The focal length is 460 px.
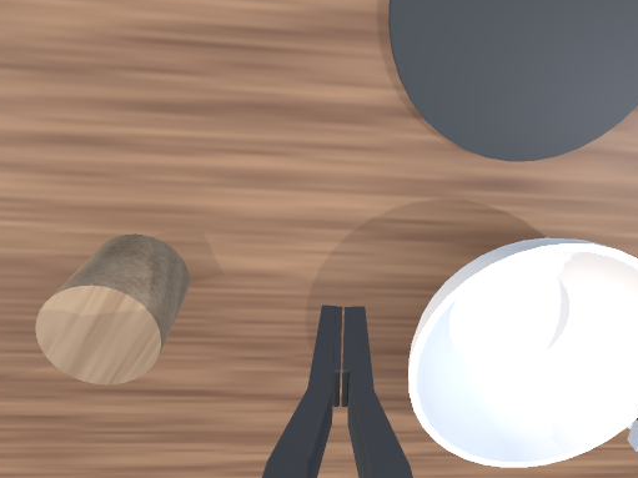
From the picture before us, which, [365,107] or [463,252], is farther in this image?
[463,252]

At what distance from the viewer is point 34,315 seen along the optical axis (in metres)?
0.196

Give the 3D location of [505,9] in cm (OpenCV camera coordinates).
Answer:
(6.2, -7.6, 14.7)

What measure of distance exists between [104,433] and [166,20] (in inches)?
7.22

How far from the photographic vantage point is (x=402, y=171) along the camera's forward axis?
6.83 inches

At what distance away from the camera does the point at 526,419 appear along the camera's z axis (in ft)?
0.656

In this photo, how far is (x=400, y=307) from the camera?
19.8 centimetres

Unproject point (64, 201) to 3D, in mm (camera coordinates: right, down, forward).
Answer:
(-94, -14, 176)

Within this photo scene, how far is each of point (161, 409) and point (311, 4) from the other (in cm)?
18.3

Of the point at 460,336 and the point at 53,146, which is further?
the point at 460,336

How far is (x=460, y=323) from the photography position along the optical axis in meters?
0.198

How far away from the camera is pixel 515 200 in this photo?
179mm

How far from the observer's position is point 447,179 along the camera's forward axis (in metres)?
0.175

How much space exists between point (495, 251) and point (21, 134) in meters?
0.171

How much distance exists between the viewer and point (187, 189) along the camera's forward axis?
0.175 meters

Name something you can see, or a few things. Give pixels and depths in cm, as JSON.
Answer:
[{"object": "coaster", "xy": [537, 28], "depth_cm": 14.9}, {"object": "cylinder", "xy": [114, 311], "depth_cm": 15.0}, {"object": "bowl", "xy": [541, 352], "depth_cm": 20.5}]

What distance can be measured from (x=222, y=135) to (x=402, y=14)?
2.93 inches
